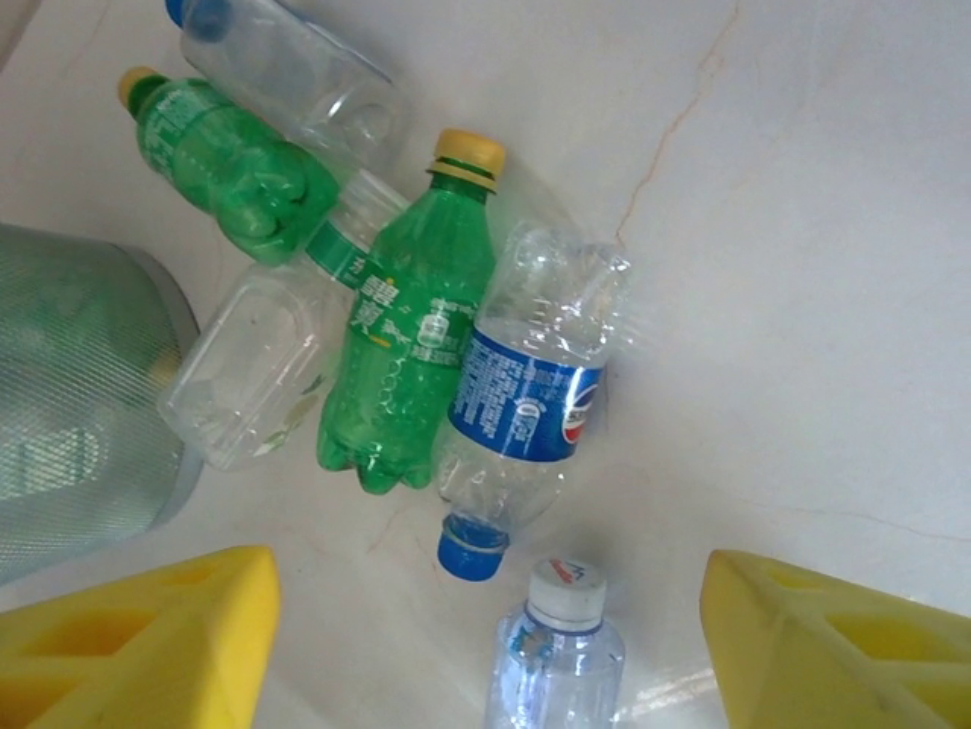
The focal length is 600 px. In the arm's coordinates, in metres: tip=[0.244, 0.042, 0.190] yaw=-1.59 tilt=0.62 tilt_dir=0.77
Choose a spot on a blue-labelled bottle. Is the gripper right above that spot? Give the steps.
Blue-labelled bottle: pixel (524, 398)
Spot straight below the gripper: (681, 429)
Offset right in the picture ≈ -0.049 m
Offset up in the picture ≈ 0.015 m
Picture right, in the arm's axes = (cos(yaw), sin(yaw)) = (cos(-1.59), sin(-1.59)) = (-0.019, -1.000)
Picture up, in the arm's axes = (-sin(yaw), cos(yaw)) = (1.000, -0.019)
Move = offset right · picture right + offset up · picture up = -0.049 · (-0.019, -1.000) + 0.015 · (1.000, -0.019) = (0.016, 0.049) m
Target = tip + move = (0.244, 0.042) + (0.016, 0.049) = (0.260, 0.091) m
Distance to move = √(0.016² + 0.049²) = 0.052 m
Lined up (within 0.02 m)? 0.052 ≥ 0.02, so no
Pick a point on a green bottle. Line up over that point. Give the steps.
Green bottle: pixel (402, 348)
Spot straight below the gripper: (681, 429)
Offset right in the picture ≈ -0.102 m
Offset up in the picture ≈ 0.033 m
Picture right, in the arm's axes = (cos(yaw), sin(yaw)) = (cos(-1.59), sin(-1.59)) = (-0.019, -1.000)
Picture up, in the arm's axes = (-sin(yaw), cos(yaw)) = (1.000, -0.019)
Move = offset right · picture right + offset up · picture up = -0.102 · (-0.019, -1.000) + 0.033 · (1.000, -0.019) = (0.035, 0.101) m
Target = tip + move = (0.244, 0.042) + (0.035, 0.101) = (0.279, 0.143) m
Distance to move = √(0.035² + 0.101²) = 0.107 m
Lined up before the move (within 0.02 m)? 0.107 ≥ 0.02, so no
